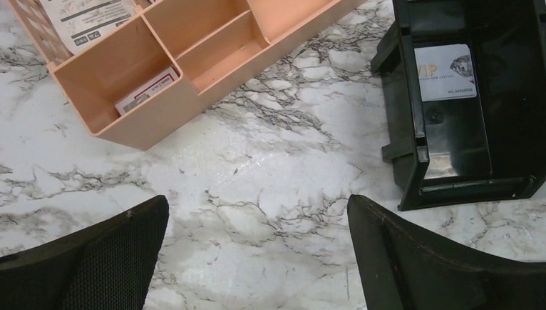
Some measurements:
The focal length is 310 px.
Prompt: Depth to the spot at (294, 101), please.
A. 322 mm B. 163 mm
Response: A

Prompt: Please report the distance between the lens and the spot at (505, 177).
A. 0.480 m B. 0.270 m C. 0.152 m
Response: B

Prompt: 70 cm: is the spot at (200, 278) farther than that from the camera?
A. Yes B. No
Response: B

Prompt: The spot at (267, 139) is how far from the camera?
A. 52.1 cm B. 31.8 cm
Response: B

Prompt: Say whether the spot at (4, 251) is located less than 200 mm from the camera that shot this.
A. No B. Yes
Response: A

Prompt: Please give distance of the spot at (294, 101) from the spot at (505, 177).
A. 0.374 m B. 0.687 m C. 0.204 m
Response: C

